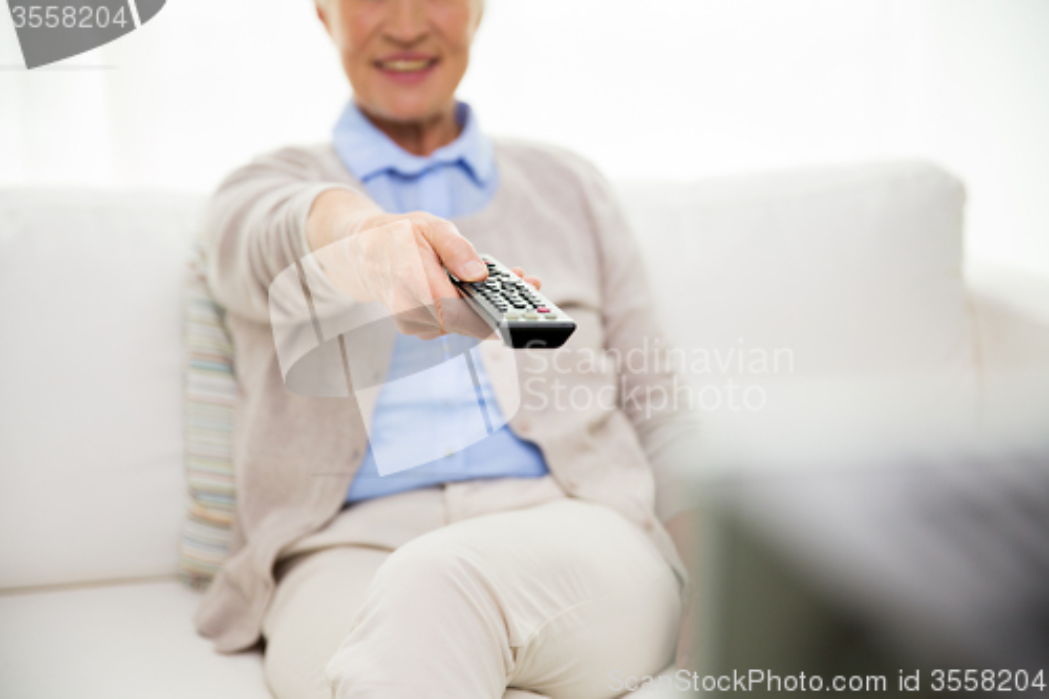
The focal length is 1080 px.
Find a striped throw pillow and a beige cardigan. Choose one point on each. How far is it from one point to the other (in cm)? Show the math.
Striped throw pillow: at (208, 431), depth: about 130.1 cm
Beige cardigan: at (334, 435), depth: about 119.3 cm
Difference across the image: about 17.0 cm
Depth difference = 130.1 - 119.3 = 10.8 cm
Total distance = sqrt(difference across the image^2 + depth difference^2) = sqrt(17.0^2 + 10.8^2) = 20.1 cm
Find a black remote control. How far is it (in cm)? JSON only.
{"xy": [515, 309], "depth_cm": 80.8}
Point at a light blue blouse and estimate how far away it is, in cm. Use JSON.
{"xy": [426, 389], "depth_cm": 114.4}
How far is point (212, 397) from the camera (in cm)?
130.6
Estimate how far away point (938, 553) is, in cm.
56.2
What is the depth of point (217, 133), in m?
1.61
